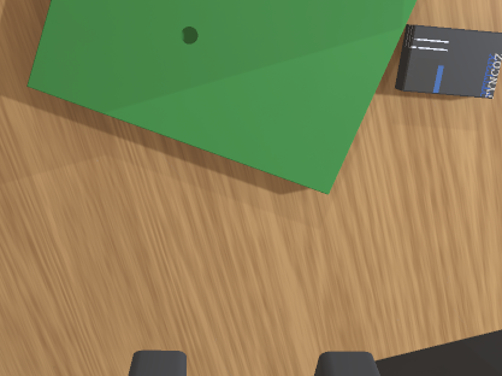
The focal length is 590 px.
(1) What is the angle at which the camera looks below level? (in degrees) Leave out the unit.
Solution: 72
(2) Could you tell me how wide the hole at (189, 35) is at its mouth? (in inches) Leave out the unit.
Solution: 0.4
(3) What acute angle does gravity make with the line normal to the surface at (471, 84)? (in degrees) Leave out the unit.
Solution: 0
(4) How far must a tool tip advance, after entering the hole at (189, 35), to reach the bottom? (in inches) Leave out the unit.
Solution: 0.2
